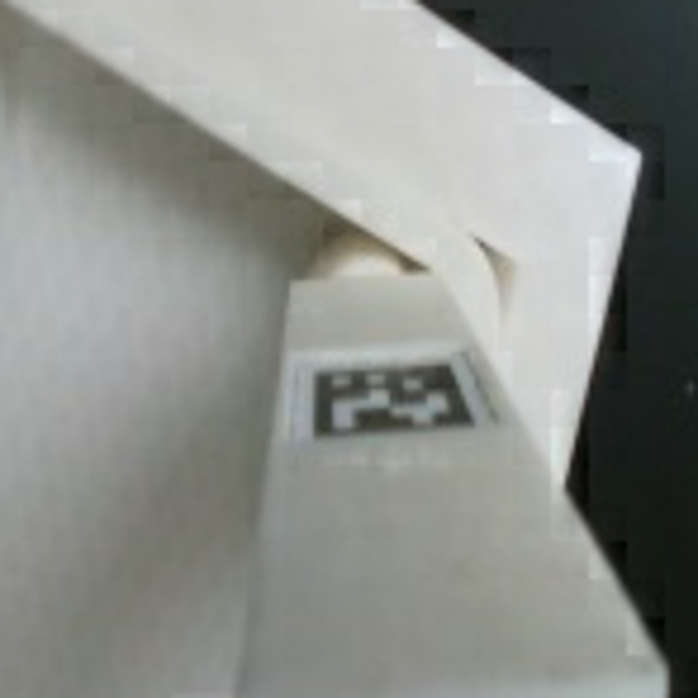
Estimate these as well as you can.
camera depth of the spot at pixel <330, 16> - 15 centimeters
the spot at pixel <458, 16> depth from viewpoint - 18 centimeters
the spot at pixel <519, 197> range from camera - 16 centimeters
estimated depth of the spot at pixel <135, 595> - 19 centimeters
